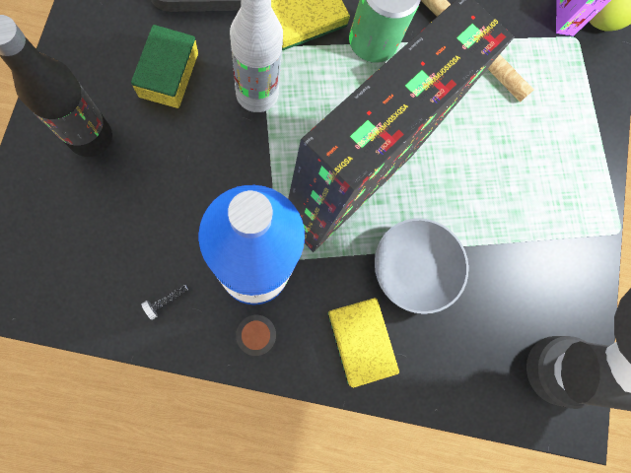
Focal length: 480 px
- Would you say the bottle seen at (48, 89) or the box seen at (390, 116) is farther from the camera?
= bottle
- Does the sponge seen at (165, 66) fall at a range of less than 30 cm from the camera?
= No
- Estimate how far from the lens the point at (108, 439) is. Report lengths in centimeters. Just the number.
= 123.7
- How far away from the viewer does the point at (384, 362) sit, in centimeters? Just the number.
= 59.9
- The point at (216, 219) is how far from the camera, in centimeters? Just the number.
= 36.8
